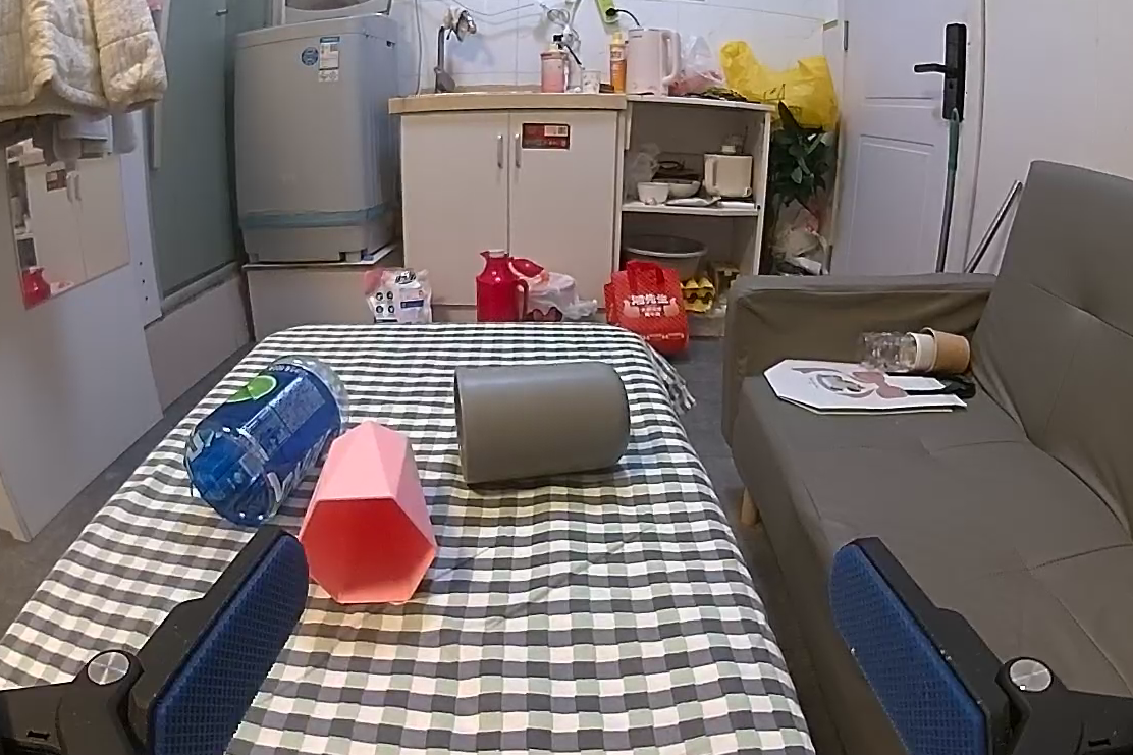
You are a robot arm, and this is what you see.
Q: Do you know how wide the grey cylinder at 530,422 is? Roughly is fine.
A: around 7 centimetres
Q: What's the end-to-end length of the grey cylinder at 530,422? Roughly is fine.
A: around 10 centimetres
Q: Need to know the nearer one: the grey cylinder at 530,422 or the blue bottle at 247,453.
A: the blue bottle
